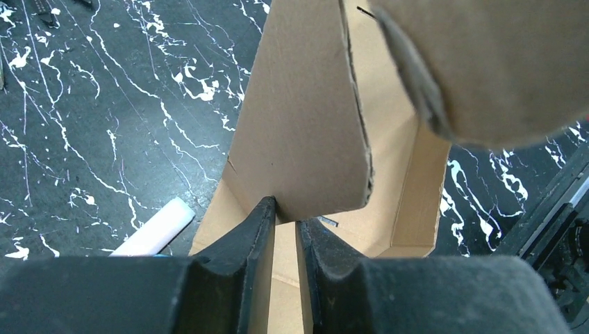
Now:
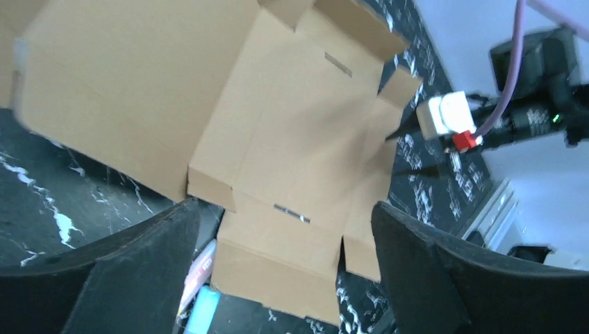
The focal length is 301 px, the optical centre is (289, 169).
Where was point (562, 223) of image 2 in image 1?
out of view
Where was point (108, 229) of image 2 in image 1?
[23, 181]
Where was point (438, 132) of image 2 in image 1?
out of view
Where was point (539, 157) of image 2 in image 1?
out of view
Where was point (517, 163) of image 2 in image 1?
out of view
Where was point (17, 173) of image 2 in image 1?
out of view
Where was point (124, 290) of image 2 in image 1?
on the gripper
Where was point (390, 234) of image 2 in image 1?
on the gripper
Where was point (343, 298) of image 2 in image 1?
hidden
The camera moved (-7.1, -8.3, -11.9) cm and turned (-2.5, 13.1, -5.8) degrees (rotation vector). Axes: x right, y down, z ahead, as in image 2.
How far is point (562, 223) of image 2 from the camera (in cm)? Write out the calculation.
Same point in image 1: out of view, so can't triangulate
Depth ~ 67.3 cm
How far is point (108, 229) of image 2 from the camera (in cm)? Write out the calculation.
Same point in image 1: (23, 181)
Lens distortion: small
Corrected for the turn = (23, 181) rotated by (2.5, -13.1, 5.8) degrees = (-134, 130)
Disparity in x = -134 - 108 = -242 px
Pixels from centre = -134 - 289 = -423 px
Depth = (focal length * move right - pixels from centre * move ahead) / disparity = (301 * (-7.1) - (-423) * (-11.9)) / (-242) = (-2137.1 - 5033.7) / (-242) = -7170.8 / (-242) = 29.6 cm
